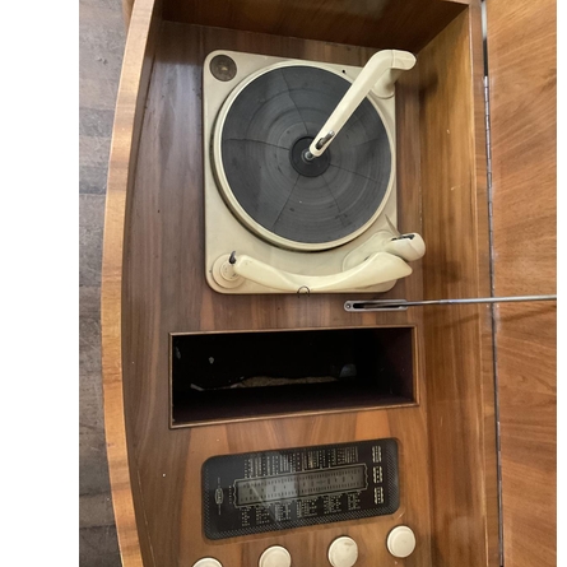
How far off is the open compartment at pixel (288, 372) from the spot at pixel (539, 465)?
Estimated: 18.4 in.

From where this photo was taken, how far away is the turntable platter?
Depth: 41.4 in.

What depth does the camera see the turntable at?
Its depth is about 41.7 in.

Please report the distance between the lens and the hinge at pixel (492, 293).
I'd estimate 39.5 in.

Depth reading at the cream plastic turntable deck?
Its depth is about 40.9 in.

